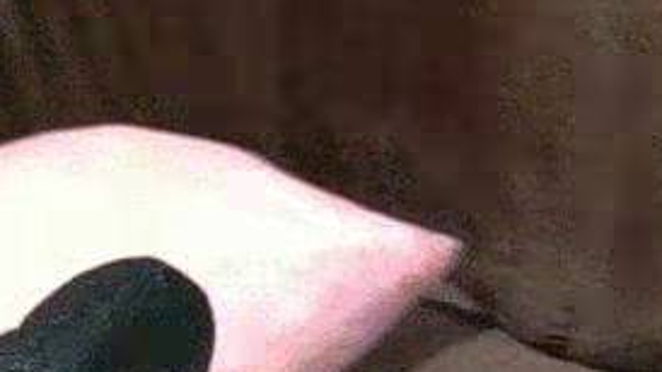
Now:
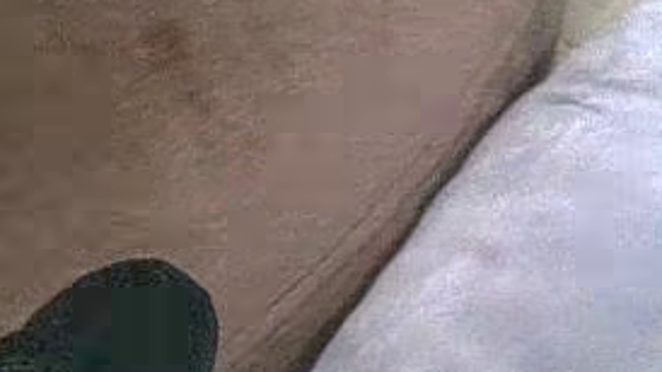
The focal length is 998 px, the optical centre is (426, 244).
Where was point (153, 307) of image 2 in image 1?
on the gripper
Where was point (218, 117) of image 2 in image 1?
out of view
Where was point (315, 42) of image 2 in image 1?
out of view
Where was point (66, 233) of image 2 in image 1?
out of view
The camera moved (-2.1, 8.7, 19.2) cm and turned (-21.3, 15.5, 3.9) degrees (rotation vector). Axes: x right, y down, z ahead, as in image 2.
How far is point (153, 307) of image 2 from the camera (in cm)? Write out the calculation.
In image 1: it moves with the camera, so can't triangulate
Estimated depth ~ 9.2 cm
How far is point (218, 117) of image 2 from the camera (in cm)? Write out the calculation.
In image 1: out of view, so can't triangulate
Estimated depth ~ 22.2 cm
